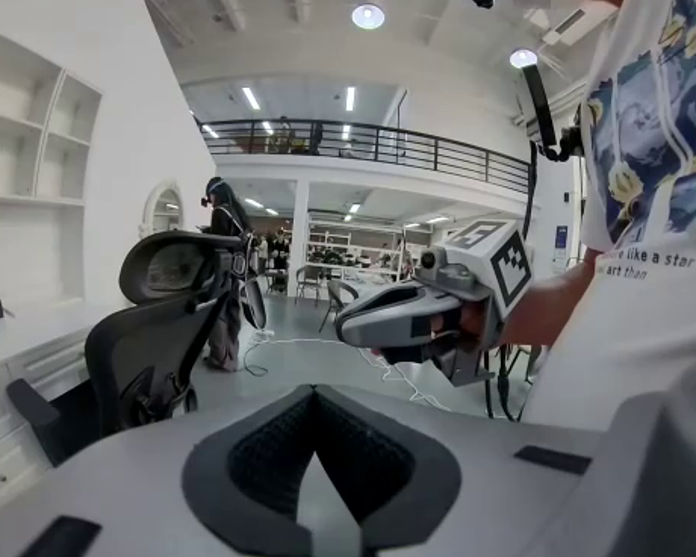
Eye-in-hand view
Q: How far away from the viewer does the point at (406, 118) sit? [m] Roughly is fine. Reply in plain English.
A: From the look of it, the point at (406, 118) is 5.0 m from the camera.
Q: The chair located at (161, 342) is how far from the camera? [m] Roughly is fine. Reply in plain English.
A: The chair located at (161, 342) has a depth from the camera of 0.4 m.
Q: Range to the point at (416, 71)? [m] Roughly is fine. Reply in plain English.
A: Along the camera's viewing axis, the point at (416, 71) is 4.4 m out.
Q: Estimate the true distance between the point at (229, 227) and the chair located at (161, 342). [m] Roughly is fine. Reply in plain English.
A: Measured in 3D, the distance from the point at (229, 227) to the chair located at (161, 342) is 1.3 m.
Q: Answer this for the image: the point at (330, 85) closer to the camera than the point at (229, 227)? Write 1 for yes and 0 for no.
A: 0
Q: How far from the point at (484, 185) is the point at (406, 118)? [m] Roughly is fine. Reply in plain English.
A: The Euclidean distance from the point at (406, 118) to the point at (484, 185) measures 2.5 m.
Q: Which is closer: the point at (484, 185), the point at (256, 109)? Reply in plain English.
A: For the point at (484, 185) versus the point at (256, 109), closer to the camera is the point at (484, 185).
Q: please estimate depth for the point at (209, 127)
[m] Roughly is fine. Reply in plain English.
A: The range from the camera to the point at (209, 127) is 4.4 m.
